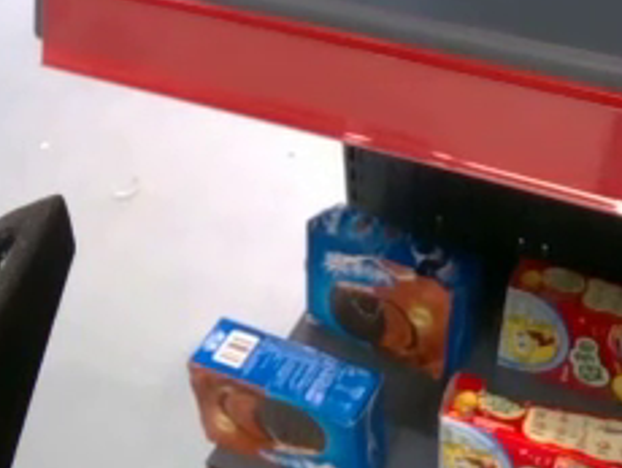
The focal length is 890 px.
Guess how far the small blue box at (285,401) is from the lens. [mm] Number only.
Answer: 587
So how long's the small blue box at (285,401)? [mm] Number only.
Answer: 138
